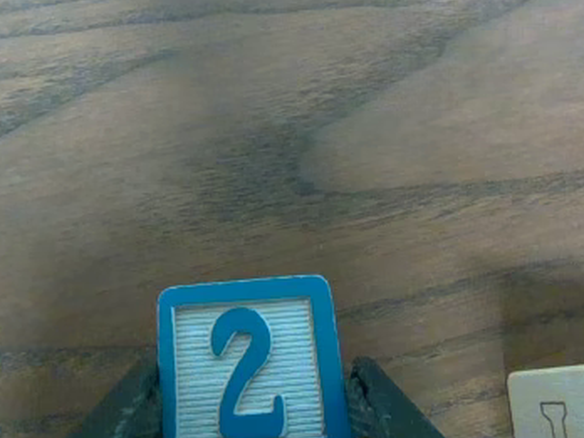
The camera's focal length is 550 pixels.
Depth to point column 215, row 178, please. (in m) 0.132 meters
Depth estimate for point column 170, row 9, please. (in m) 0.146 meters
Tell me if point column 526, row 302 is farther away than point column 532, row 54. No
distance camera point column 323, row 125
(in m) 0.141 meters
